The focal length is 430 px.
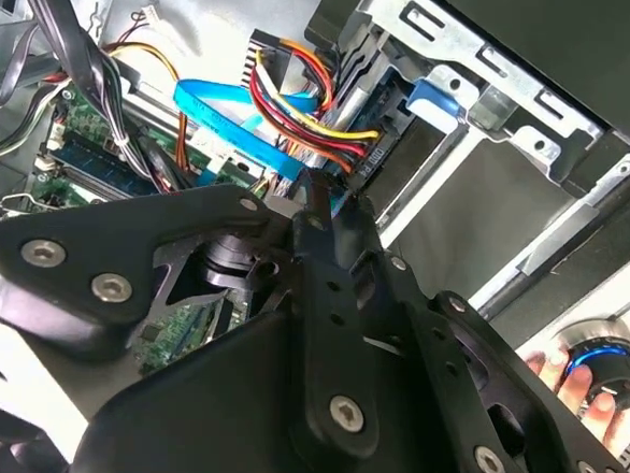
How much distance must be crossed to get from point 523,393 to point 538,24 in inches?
3.56

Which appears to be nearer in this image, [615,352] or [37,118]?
[37,118]

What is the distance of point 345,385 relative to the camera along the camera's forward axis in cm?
6.8

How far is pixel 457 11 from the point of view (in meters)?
0.11

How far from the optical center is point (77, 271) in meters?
0.07

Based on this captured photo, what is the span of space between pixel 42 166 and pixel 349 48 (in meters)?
0.22

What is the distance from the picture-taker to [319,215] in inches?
4.89

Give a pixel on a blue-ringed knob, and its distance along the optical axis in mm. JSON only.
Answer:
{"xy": [601, 366], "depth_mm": 360}

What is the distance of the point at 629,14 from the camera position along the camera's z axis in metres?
0.11

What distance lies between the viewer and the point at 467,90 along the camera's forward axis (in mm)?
131

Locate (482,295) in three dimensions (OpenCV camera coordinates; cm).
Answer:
(6.3, 2.2, 16.2)

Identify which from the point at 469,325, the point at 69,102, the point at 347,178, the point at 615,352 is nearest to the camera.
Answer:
the point at 469,325

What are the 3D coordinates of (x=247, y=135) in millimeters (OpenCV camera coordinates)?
(-26, -39, 164)

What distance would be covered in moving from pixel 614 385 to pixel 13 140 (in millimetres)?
498

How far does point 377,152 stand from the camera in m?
0.14

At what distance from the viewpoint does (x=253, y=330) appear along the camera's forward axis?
0.08m

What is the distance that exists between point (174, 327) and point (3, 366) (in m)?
0.34

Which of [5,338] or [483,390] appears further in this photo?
[483,390]
